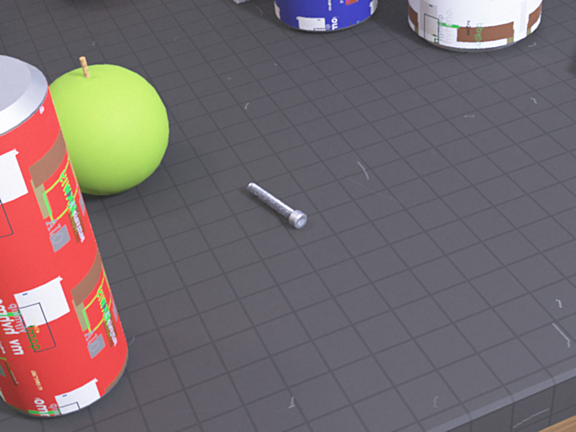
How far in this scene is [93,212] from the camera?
44.9 centimetres

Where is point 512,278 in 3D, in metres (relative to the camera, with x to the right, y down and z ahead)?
(0.096, 0.027, 0.387)

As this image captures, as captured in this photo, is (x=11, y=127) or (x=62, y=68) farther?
(x=62, y=68)

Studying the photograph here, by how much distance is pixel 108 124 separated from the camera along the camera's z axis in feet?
1.374

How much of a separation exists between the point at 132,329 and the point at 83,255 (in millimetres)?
74

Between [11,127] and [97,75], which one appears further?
[97,75]

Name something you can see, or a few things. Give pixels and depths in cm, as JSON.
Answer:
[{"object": "bolt", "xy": [279, 207], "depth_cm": 43.0}]

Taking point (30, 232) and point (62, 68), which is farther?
point (62, 68)

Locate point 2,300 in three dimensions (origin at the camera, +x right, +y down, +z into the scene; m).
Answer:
(-0.097, 0.029, 0.307)

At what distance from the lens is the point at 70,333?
0.326 metres

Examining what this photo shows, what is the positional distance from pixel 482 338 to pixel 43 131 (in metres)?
0.189

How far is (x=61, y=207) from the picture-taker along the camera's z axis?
0.988 feet

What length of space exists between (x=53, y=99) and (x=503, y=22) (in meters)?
0.256

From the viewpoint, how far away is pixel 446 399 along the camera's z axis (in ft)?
1.118

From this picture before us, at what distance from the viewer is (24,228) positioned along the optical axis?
29.2 centimetres

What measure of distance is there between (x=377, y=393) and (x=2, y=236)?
151mm

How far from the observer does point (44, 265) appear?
0.304m

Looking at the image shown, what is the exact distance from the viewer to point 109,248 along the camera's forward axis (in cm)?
42.7
